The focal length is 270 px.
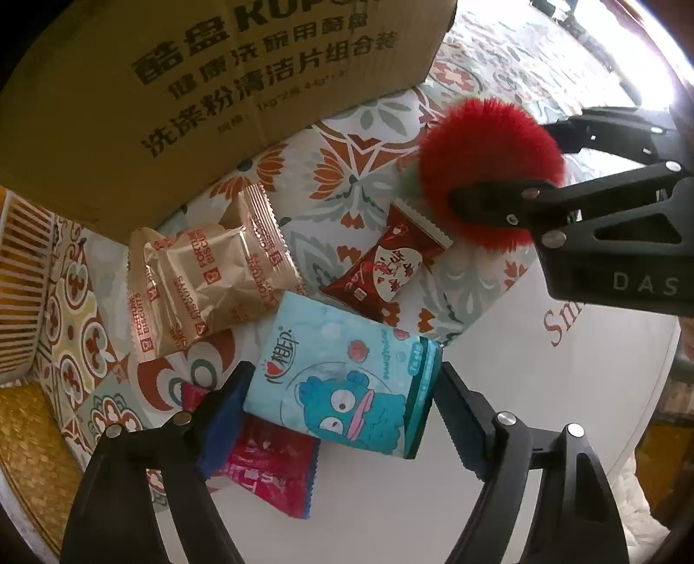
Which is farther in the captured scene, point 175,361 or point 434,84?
point 434,84

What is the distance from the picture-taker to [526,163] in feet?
0.254

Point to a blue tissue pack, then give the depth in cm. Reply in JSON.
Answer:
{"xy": [343, 382], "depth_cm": 9.3}

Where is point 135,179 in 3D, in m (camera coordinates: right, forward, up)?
(-0.094, 0.085, 0.052)

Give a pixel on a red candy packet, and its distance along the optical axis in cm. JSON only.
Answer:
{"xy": [386, 265], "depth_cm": 11.3}

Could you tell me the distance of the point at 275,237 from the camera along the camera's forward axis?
0.400 feet

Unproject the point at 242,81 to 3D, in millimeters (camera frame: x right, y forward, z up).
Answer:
(-42, 79, 89)

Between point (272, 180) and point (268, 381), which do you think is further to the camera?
point (272, 180)

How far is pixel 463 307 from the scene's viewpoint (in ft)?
0.432

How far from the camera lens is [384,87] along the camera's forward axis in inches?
5.18

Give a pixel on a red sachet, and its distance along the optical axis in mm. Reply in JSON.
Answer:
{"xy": [269, 473], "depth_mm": 93}

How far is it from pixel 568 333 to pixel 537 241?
0.129 meters

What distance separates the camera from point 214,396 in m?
0.083

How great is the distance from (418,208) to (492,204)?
54mm

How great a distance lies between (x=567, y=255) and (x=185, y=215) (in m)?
0.174

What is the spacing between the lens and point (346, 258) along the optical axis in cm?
13.2

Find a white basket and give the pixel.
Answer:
(22, 278)

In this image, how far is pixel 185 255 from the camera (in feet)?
0.314

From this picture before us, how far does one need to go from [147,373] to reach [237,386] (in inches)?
3.30

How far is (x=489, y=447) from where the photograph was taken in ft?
0.201

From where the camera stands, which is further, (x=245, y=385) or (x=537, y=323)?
(x=537, y=323)
